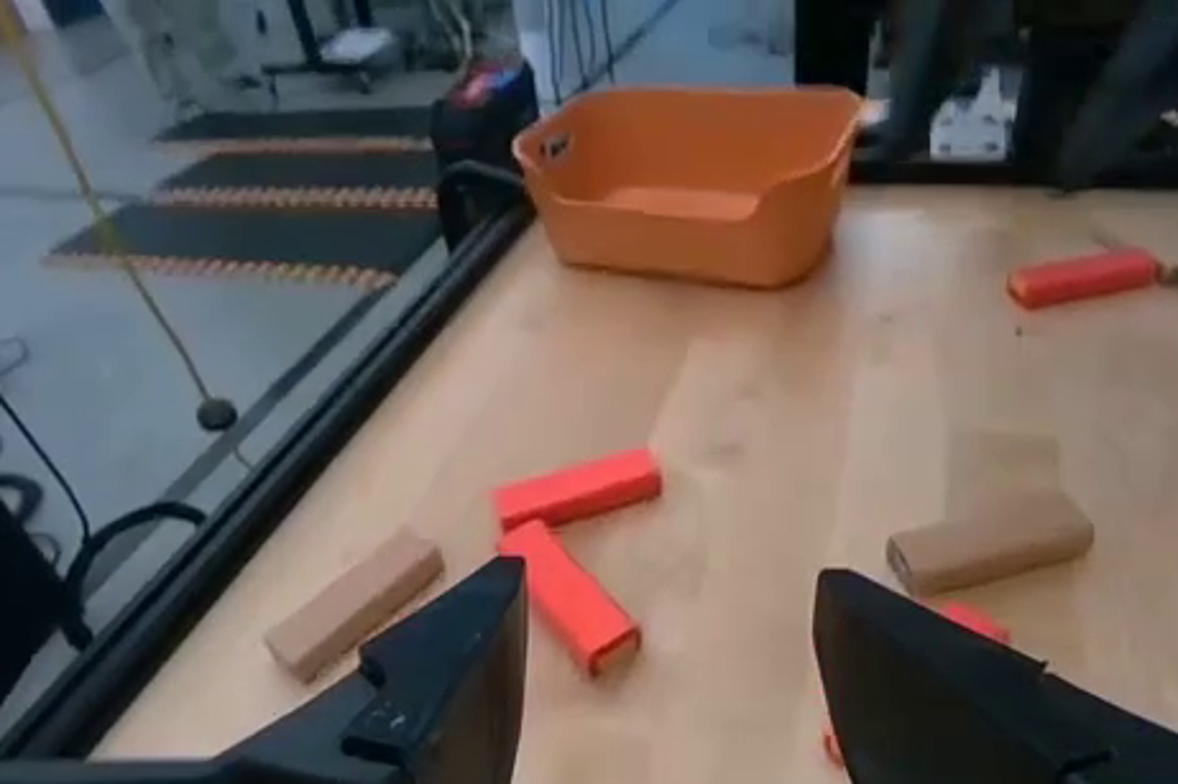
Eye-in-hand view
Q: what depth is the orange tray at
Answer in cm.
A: 61
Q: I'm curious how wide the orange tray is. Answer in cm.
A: 20
